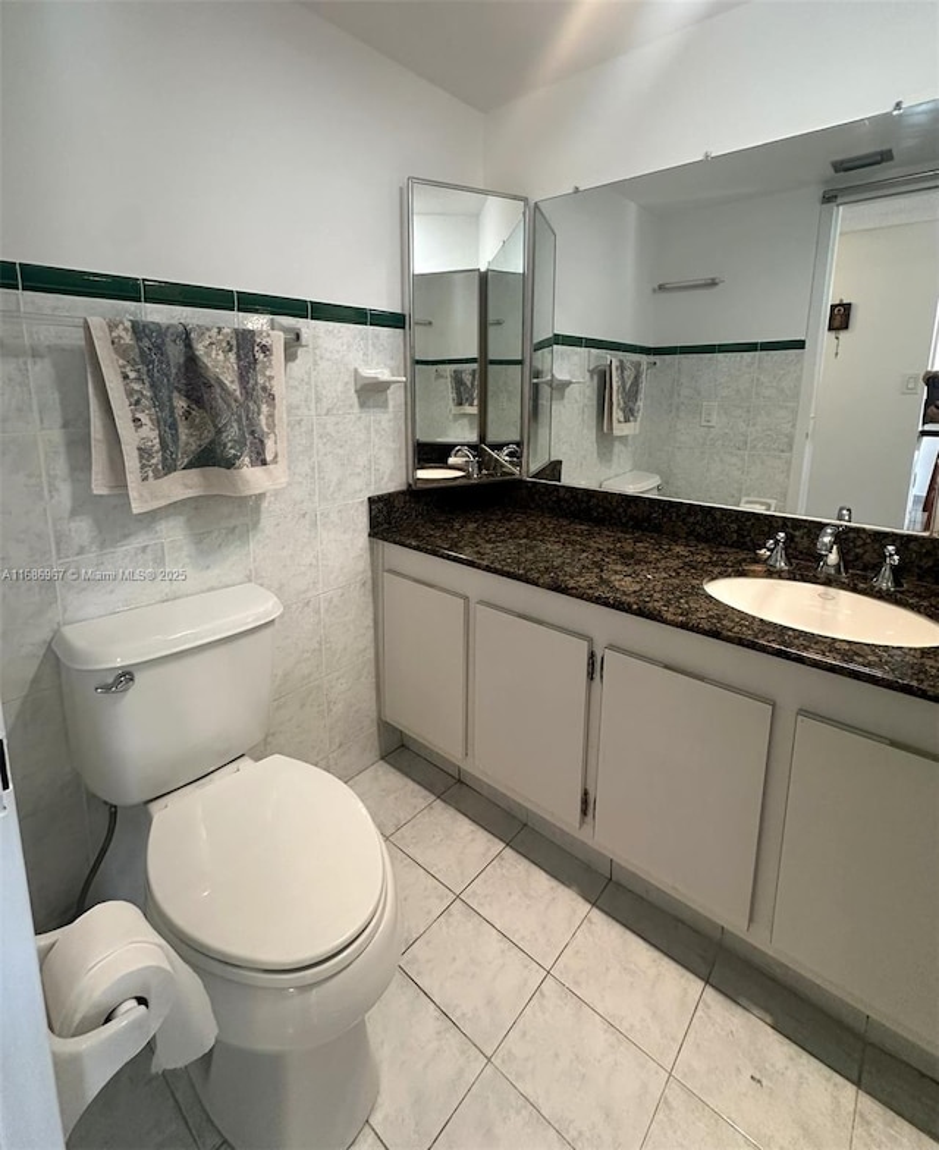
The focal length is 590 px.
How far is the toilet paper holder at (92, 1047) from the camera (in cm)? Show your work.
Edges: (38, 935), (67, 1140)
Real size ≈ 17.7 cm
Size in pixels = √((67 - 38)² + (1140 - 935)²) = 207 px
Distance from the camera = focal length × real size / size in pixels = 590 × 17.7 / 207 = 50.4 cm
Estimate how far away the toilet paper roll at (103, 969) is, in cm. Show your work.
Edges: (44, 997), (166, 945)
Real size ≈ 12.3 cm
Size in pixels = √((166 - 44)² + (997 - 945)²) = 133 px
Distance from the camera = focal length × real size / size in pixels = 590 × 12.3 / 133 = 54.6 cm
